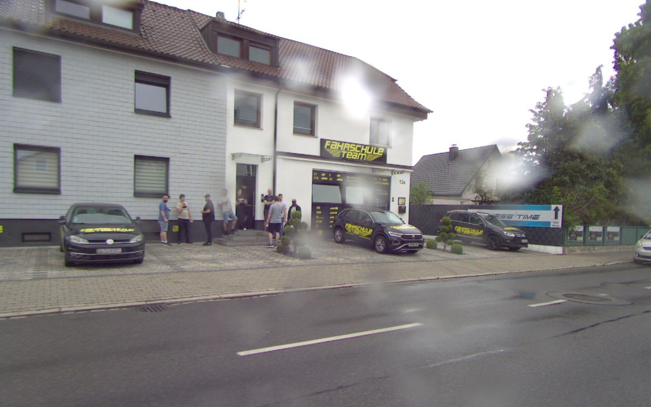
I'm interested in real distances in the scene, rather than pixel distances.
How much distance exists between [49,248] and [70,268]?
3.52 m

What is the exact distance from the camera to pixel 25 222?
1219 cm

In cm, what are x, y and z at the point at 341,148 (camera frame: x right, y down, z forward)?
(73, -248, 1935)

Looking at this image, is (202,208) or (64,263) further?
(202,208)

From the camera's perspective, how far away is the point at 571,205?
20223 millimetres

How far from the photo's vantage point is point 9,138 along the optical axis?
39.2 ft

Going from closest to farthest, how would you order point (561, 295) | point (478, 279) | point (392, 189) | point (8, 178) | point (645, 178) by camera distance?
1. point (561, 295)
2. point (478, 279)
3. point (8, 178)
4. point (392, 189)
5. point (645, 178)

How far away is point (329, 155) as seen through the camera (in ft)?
61.8

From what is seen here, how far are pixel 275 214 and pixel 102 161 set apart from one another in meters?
6.13

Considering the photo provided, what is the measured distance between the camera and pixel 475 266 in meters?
12.9

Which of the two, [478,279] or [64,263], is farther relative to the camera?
[478,279]

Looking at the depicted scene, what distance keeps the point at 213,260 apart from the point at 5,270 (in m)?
4.62

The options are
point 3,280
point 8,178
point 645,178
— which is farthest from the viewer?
point 645,178

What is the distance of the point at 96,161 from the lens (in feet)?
43.8

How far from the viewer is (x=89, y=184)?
13198 millimetres

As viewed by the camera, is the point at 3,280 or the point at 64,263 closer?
the point at 3,280

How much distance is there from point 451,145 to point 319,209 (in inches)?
1126

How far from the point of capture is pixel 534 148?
22265mm

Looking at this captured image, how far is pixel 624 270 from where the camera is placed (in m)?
14.0

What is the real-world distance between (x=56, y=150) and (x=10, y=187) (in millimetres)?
1735

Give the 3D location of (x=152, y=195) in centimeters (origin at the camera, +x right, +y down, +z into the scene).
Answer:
(-627, -28, 1442)

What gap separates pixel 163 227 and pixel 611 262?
17209 millimetres

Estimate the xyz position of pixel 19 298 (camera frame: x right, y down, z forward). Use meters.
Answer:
(-4.99, 1.48, 6.28)
